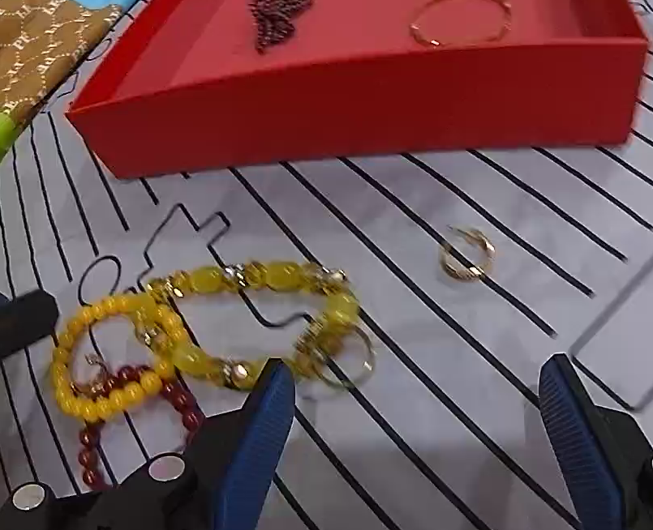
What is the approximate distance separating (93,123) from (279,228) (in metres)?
0.10

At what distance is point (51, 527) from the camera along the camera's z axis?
65 mm

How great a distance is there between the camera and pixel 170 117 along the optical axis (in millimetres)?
193

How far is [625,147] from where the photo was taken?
6.48 inches

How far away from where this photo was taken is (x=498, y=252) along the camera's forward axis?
0.16m

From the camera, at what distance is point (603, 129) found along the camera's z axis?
0.521 feet

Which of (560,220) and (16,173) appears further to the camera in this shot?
(16,173)

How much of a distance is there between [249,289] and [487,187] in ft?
0.31

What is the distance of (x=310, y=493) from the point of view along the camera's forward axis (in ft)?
0.46

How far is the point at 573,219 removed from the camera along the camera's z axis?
0.16m

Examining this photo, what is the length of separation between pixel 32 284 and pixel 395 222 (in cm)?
18.3

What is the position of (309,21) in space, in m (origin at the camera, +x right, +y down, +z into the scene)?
(-0.014, -0.142, 0.271)

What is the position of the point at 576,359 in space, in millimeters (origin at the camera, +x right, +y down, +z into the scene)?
(73, 29, 134)

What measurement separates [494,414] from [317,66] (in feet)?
0.41

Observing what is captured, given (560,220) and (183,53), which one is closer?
(560,220)

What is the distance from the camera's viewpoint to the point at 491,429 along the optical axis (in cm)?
13.2

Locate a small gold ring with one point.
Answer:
(467, 255)

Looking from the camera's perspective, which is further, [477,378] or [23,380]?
[23,380]
